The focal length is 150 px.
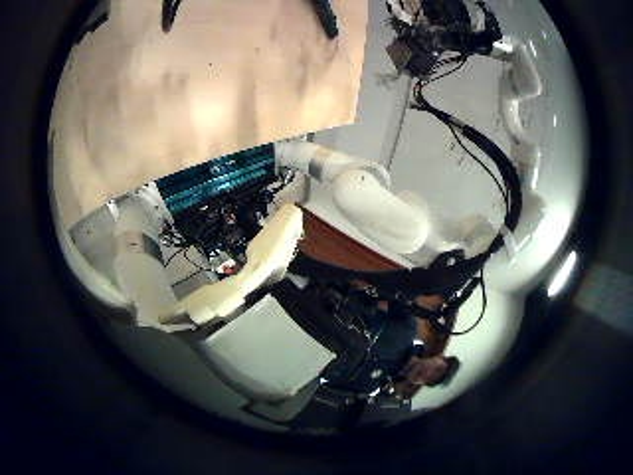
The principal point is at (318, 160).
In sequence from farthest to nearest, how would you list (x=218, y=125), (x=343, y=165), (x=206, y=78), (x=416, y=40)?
1. (x=343, y=165)
2. (x=218, y=125)
3. (x=206, y=78)
4. (x=416, y=40)

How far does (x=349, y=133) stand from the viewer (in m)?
1.255

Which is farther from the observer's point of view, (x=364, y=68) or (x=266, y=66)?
(x=364, y=68)

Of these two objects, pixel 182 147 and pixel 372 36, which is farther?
pixel 372 36

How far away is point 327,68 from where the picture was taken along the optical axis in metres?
0.433

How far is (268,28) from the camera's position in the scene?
0.789 ft

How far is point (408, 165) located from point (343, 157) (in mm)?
874

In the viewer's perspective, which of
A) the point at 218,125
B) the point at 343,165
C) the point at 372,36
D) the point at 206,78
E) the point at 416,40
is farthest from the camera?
the point at 372,36

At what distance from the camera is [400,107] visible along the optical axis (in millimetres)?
938

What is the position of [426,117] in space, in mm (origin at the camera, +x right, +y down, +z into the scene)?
(706, -281, 829)

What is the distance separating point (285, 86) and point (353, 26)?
401 mm

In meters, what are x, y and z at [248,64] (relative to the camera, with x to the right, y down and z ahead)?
(-0.141, -0.193, 0.250)

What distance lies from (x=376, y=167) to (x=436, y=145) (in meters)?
0.829

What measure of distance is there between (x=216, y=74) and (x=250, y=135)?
0.490ft

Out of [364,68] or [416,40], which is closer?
[416,40]

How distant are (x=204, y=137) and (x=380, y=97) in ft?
3.604

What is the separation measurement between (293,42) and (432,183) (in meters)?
1.149

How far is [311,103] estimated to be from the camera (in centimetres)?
44.1

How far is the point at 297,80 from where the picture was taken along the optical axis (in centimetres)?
36.5

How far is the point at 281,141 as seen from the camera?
0.437 m

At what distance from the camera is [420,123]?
866 mm

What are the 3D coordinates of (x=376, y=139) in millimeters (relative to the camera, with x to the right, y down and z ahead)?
(455, -165, 1123)

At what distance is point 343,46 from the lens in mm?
444
